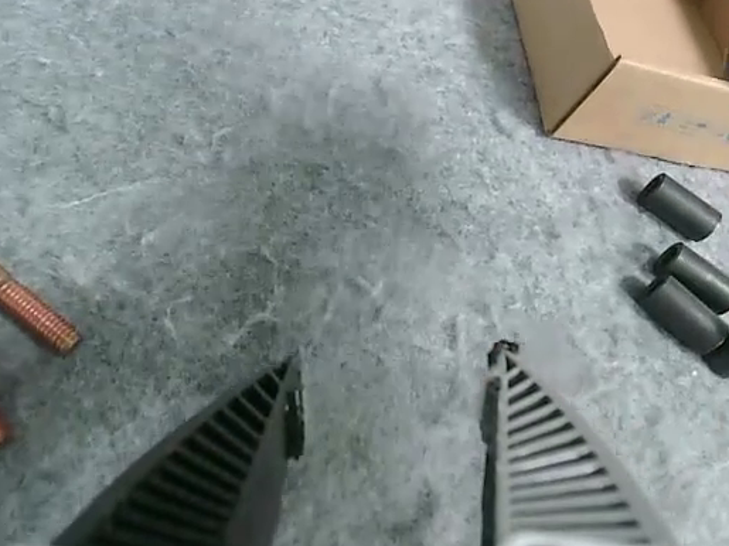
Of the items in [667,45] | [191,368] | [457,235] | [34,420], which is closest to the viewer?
[34,420]

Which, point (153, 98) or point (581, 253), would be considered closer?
point (153, 98)

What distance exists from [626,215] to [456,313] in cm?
11.6

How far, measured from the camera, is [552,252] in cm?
28.5

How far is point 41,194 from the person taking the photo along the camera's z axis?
219 mm

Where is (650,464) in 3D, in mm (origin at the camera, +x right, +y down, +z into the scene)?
(109, 73, 248)

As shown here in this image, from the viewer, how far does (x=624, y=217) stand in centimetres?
31.1

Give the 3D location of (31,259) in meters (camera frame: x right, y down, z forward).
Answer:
(-0.109, -0.004, 0.207)

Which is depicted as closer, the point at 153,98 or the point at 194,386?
the point at 194,386

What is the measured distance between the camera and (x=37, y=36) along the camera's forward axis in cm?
25.1

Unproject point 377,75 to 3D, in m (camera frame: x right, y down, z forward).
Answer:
(0.006, -0.093, 0.303)

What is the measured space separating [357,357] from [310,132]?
0.336 feet

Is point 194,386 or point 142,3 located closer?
point 194,386

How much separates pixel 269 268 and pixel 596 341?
0.139m

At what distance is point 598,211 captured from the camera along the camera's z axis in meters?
0.307

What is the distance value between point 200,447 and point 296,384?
0.088 feet

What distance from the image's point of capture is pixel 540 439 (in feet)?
0.329

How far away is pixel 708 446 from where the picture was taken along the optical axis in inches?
10.29

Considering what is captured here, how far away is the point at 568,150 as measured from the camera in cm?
32.1

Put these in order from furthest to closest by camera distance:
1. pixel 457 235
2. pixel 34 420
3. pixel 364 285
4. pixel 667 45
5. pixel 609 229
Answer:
1. pixel 667 45
2. pixel 609 229
3. pixel 457 235
4. pixel 364 285
5. pixel 34 420

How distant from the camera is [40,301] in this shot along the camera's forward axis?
0.196 m

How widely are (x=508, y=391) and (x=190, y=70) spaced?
0.695ft
